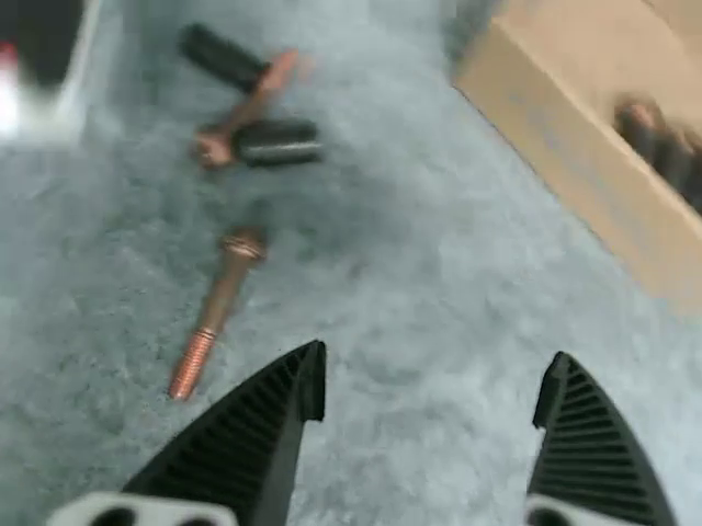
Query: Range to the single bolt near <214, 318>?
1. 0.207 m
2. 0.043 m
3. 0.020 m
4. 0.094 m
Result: 1.
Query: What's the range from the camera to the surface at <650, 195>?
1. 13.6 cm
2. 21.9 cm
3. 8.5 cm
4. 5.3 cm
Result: 2.
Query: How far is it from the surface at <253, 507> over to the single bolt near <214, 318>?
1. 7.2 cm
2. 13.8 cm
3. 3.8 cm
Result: 2.
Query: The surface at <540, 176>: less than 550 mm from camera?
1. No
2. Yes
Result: 2.
